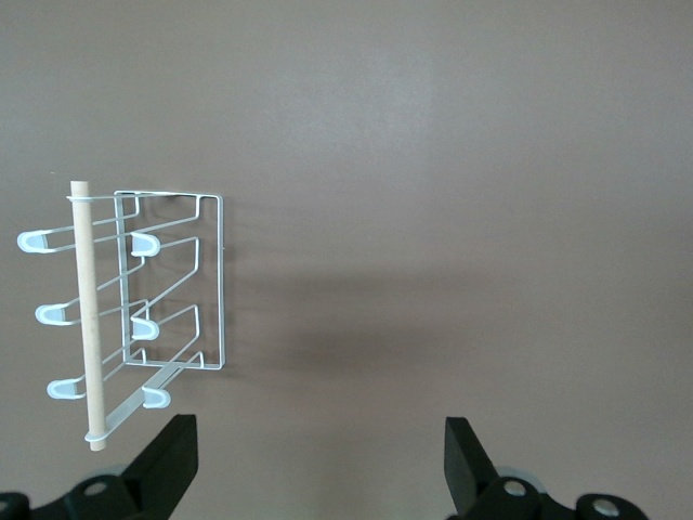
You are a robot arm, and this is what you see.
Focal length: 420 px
**Question:** How far does the camera sit from the spot at column 277, row 387? [cm] Digits only.
**Answer:** 56.2

**Question:** the depth at the spot at column 205, row 158? [cm] Digits only.
**Answer:** 50.6

**Question:** The spot at column 499, row 395 nearer to the lens than the spot at column 506, row 70? True or false?
**Answer:** False.

**Question:** Give me the range from the camera to the spot at column 664, row 378. [cm] Digits only.
**Answer:** 53.8

